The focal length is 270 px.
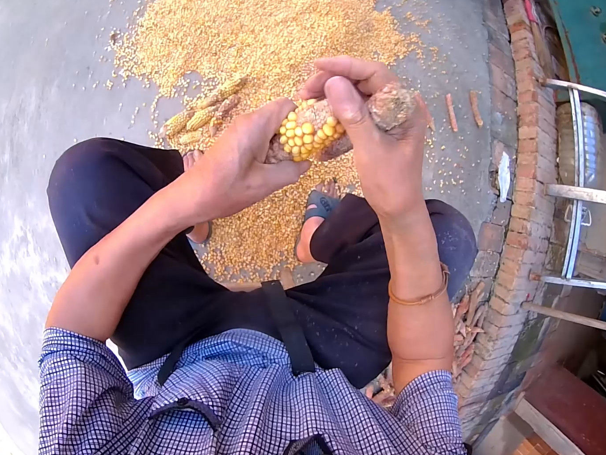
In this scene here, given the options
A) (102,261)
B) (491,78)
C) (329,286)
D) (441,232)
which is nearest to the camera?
(102,261)

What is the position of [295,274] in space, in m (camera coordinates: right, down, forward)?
(-0.022, 0.134, 0.776)

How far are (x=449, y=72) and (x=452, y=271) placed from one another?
822 mm

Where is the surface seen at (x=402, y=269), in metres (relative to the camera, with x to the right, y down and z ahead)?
(0.096, 0.040, 0.249)

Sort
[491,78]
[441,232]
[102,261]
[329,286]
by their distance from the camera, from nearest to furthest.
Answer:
1. [102,261]
2. [441,232]
3. [329,286]
4. [491,78]

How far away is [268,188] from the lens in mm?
209

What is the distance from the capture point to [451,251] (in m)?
0.296

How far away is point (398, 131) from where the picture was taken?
17.5 centimetres

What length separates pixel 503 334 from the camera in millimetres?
865

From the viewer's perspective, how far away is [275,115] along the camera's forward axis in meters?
0.196

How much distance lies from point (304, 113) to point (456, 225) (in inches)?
9.19

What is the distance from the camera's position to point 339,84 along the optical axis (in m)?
0.153

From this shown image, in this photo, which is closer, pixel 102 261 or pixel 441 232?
pixel 102 261

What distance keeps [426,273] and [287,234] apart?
0.540 meters

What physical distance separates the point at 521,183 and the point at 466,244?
2.862 feet

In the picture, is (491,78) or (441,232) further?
(491,78)

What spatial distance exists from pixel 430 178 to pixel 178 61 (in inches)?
33.00

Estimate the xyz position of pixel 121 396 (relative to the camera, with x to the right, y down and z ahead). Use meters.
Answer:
(-0.192, 0.180, 0.201)

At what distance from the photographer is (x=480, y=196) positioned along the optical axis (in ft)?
2.778

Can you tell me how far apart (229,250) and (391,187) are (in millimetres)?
620

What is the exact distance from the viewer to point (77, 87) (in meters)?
0.539

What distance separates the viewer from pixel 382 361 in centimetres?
36.5
